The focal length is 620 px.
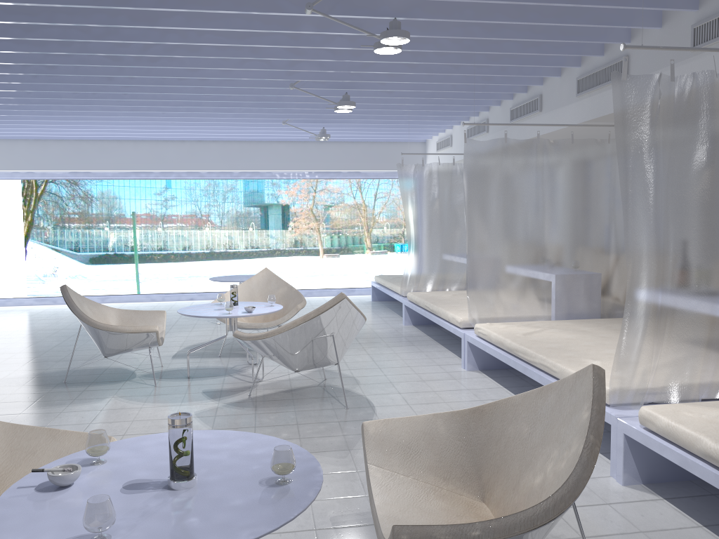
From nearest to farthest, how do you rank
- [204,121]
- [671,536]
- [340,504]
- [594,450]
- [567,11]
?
[594,450]
[671,536]
[340,504]
[567,11]
[204,121]

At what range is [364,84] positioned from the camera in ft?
19.3

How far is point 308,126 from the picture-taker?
826 centimetres

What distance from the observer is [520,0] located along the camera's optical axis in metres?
3.56

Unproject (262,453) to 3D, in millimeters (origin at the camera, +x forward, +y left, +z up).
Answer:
(1856, 290, -547)

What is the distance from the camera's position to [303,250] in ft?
38.0

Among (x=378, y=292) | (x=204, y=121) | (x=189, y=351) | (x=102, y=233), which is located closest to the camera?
(x=189, y=351)

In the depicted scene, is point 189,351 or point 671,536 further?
point 189,351

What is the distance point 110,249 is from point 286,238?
3116mm

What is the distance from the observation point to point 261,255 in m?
11.5

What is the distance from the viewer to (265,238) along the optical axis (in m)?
11.4

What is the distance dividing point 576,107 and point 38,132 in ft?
23.8

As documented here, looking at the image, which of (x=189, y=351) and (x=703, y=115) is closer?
(x=703, y=115)

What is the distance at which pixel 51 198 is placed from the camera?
10834mm

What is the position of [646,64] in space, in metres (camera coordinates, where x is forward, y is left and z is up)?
(4.25, -1.96, 1.40)

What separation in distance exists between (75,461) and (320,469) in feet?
2.36

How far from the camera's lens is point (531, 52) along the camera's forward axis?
4679mm

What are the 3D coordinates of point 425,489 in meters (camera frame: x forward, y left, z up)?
(2.14, -0.23, -0.76)

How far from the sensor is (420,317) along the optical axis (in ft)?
23.6

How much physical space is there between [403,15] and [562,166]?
1.99 meters

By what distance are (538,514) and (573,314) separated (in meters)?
3.88

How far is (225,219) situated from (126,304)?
269 centimetres

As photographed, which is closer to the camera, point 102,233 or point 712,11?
point 712,11
